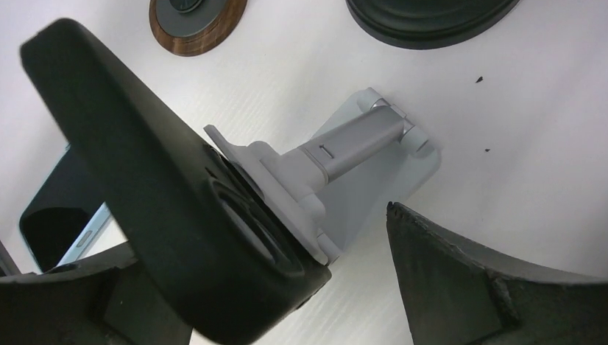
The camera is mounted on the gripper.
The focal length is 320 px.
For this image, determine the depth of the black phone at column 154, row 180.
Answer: From the viewpoint of this photo, the black phone at column 154, row 180 is 4.8 centimetres away.
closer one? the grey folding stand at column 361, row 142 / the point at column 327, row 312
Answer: Depth-wise, of the grey folding stand at column 361, row 142 and the point at column 327, row 312, the nearer is the grey folding stand at column 361, row 142.
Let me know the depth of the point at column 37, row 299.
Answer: From the lens, the point at column 37, row 299 is about 5.0 centimetres away.
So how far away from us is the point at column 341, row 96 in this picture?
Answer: The point at column 341, row 96 appears at a camera distance of 20.8 centimetres.
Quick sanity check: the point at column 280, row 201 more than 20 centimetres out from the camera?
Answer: No
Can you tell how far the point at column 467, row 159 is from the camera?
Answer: The point at column 467, row 159 has a depth from the camera of 17.9 centimetres.
